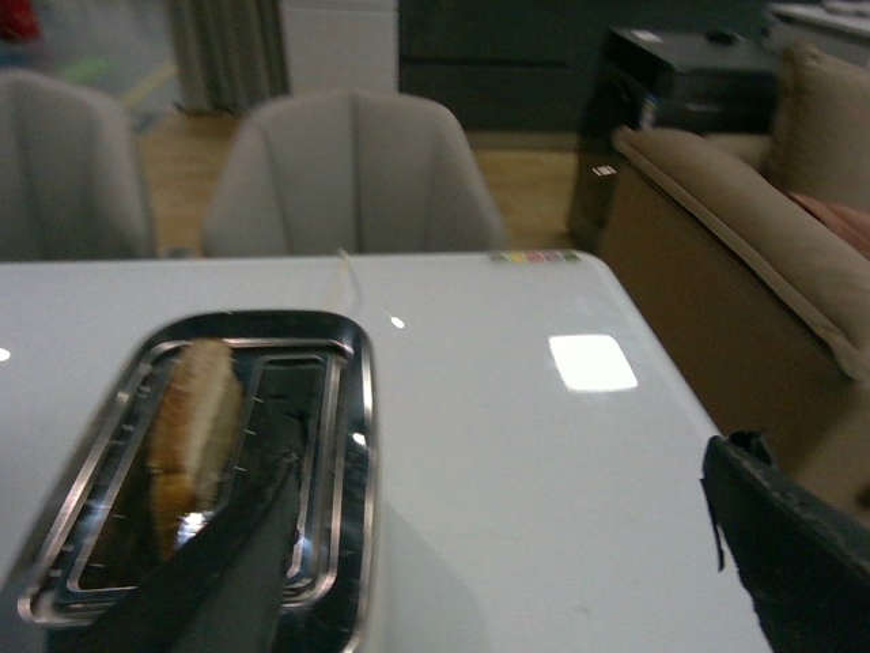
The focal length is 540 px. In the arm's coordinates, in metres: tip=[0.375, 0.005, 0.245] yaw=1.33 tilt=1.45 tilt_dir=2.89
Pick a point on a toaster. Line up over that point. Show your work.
Toaster: at (347, 450)
Where the gripper would land: below the picture
Gap right in the picture ≈ -0.047 m
Gap up in the picture ≈ 0.117 m
Picture right, in the arm's axes = (cos(yaw), sin(yaw)) = (cos(1.33), sin(1.33)) = (0.238, 0.971)
Picture up, in the arm's axes = (-sin(yaw), cos(yaw)) = (-0.971, 0.238)
Move = gap right × picture right + gap up × picture up = -0.047 × (0.238, 0.971) + 0.117 × (-0.971, 0.238) = (-0.125, -0.018) m
Goal = tip + move = (0.375, 0.005) + (-0.125, -0.018) = (0.250, -0.013) m
Length of the move = √((-0.125)² + (-0.018)²) = 0.126 m
Lined up before the move (within 0.02 m)? 0.126 ≥ 0.02, so no
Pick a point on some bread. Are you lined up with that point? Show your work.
Bread: at (192, 423)
Where the gripper would land: below the picture
Gap right in the picture ≈ -0.119 m
Gap up in the picture ≈ 0.110 m
Picture right, in the arm's axes = (cos(yaw), sin(yaw)) = (cos(1.33), sin(1.33)) = (0.238, 0.971)
Picture up, in the arm's axes = (-sin(yaw), cos(yaw)) = (-0.971, 0.238)
Move = gap right × picture right + gap up × picture up = -0.119 × (0.238, 0.971) + 0.110 × (-0.971, 0.238) = (-0.135, -0.089) m
Goal = tip + move = (0.375, 0.005) + (-0.135, -0.089) = (0.240, -0.084) m
Length of the move = √((-0.135)² + (-0.089)²) = 0.162 m
Lined up (within 0.02 m)? 0.162 ≥ 0.02, so no
